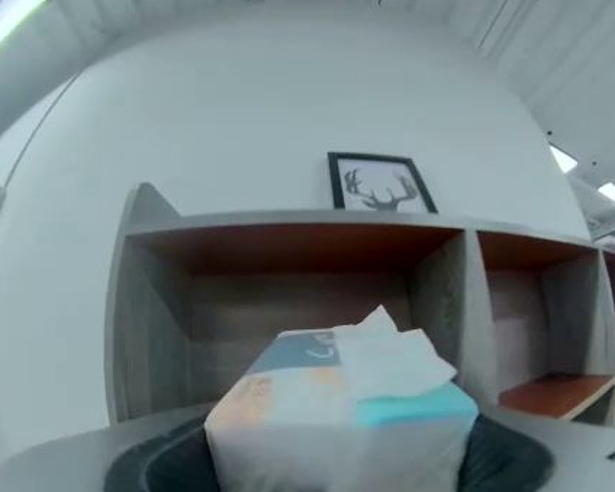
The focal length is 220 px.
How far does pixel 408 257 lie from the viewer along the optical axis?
0.234 metres

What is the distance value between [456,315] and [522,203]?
42.9cm

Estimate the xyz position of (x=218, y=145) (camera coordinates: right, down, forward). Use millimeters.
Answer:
(-168, -191, 402)

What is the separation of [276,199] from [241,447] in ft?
1.057

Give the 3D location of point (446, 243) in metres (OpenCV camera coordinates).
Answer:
(0.139, -0.007, 0.197)

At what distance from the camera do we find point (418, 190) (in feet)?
1.047

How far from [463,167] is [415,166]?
0.453 feet

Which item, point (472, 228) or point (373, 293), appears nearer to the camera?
point (472, 228)

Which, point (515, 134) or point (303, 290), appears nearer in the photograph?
point (303, 290)

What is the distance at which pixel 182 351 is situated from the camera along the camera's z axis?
22.9 cm

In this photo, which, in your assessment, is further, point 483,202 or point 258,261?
point 483,202

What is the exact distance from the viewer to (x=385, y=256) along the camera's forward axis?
9.17 inches

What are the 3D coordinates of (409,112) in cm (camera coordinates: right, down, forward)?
(22.4, -32.0, 45.3)

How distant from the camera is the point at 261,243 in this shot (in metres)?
0.206

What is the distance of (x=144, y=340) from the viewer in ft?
0.558

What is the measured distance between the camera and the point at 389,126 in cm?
42.5

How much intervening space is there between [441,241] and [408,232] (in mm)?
44

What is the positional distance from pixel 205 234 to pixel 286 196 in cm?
18.4

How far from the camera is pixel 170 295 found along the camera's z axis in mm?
224

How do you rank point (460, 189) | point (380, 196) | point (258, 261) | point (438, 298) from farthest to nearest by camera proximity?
1. point (460, 189)
2. point (380, 196)
3. point (258, 261)
4. point (438, 298)

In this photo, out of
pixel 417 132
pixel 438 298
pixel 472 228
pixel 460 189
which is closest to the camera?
pixel 472 228

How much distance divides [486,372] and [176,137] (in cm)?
61.0

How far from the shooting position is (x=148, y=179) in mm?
379
